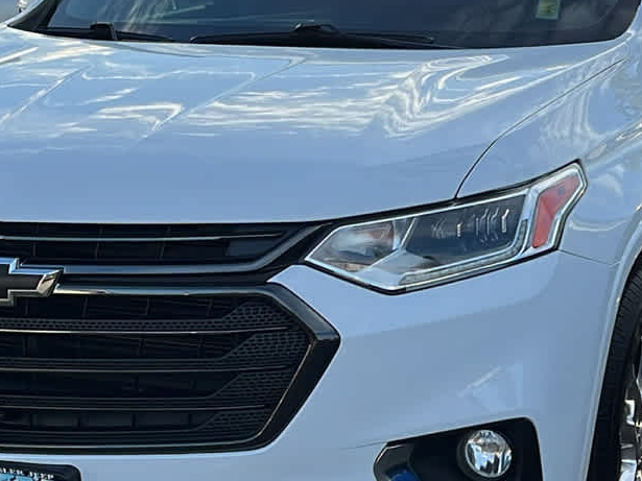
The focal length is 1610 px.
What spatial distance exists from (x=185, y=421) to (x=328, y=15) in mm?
1581

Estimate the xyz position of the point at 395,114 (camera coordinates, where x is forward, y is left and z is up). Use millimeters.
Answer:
(3479, -159, 272)

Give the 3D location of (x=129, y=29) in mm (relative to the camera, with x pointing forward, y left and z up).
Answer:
(4588, 543, 599)

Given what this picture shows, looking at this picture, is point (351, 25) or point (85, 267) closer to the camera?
point (85, 267)

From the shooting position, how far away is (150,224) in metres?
3.13

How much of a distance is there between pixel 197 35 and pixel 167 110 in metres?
0.91

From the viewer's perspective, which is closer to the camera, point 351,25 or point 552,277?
point 552,277

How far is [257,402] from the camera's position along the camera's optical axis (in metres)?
3.12

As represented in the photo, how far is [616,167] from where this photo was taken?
355 centimetres

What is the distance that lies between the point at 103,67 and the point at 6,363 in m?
1.06

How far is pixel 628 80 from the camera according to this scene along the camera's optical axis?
3867 mm

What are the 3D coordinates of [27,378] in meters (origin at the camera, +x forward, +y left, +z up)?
(3.25, 0.59, -0.28)

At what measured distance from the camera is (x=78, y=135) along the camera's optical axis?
343 cm

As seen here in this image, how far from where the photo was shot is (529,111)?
3.47 metres

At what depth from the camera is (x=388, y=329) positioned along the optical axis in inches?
121

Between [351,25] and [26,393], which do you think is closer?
[26,393]

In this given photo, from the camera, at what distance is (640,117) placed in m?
3.77

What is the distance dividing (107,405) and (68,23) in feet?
6.09

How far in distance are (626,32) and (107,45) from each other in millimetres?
1391

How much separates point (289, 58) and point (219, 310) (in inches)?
43.0

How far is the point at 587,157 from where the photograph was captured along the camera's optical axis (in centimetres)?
345
